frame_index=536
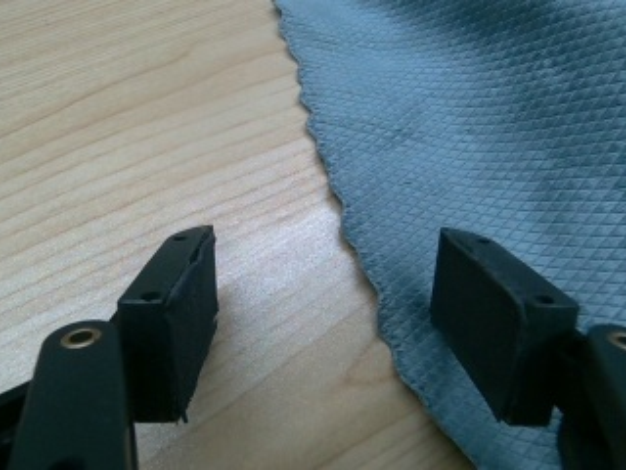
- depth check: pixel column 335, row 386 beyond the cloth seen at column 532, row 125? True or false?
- false
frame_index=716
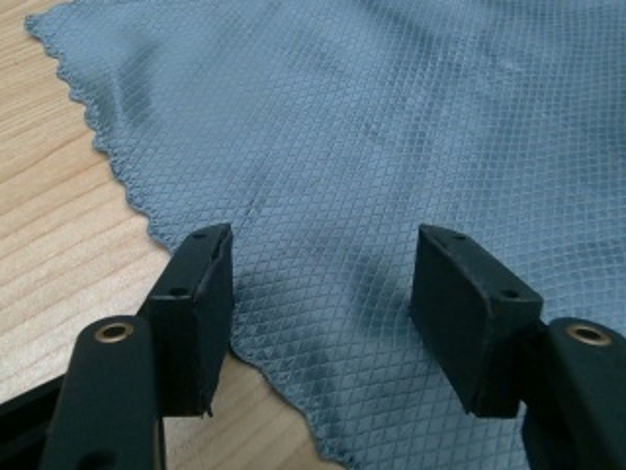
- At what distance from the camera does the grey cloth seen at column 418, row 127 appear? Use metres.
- The camera is 0.141 metres from the grey cloth seen at column 418, row 127.
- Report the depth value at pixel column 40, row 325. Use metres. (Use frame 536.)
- Looks like 0.101 metres.
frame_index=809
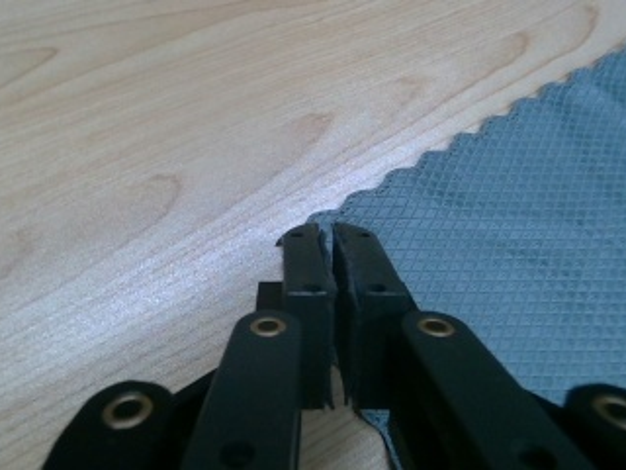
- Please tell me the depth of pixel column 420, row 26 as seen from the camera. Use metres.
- Somewhere near 0.155 metres.
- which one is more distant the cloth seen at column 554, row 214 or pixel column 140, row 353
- The cloth seen at column 554, row 214 sits farther back.
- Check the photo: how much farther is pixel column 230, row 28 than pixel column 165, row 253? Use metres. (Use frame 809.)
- by 0.033 metres
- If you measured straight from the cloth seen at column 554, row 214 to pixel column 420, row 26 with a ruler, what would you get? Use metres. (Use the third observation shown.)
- My estimate is 0.080 metres.
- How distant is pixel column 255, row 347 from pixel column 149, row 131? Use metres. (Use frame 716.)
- About 0.084 metres apart.
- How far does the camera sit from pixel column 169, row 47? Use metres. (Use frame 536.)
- 0.158 metres from the camera.
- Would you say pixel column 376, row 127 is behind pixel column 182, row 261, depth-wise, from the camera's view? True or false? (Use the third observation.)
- true
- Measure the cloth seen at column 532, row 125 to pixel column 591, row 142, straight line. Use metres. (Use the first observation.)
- About 0.017 metres, straight-line.
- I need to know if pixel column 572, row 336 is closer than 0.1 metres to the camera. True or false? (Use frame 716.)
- true
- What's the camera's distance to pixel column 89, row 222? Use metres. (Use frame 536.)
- About 0.117 metres.
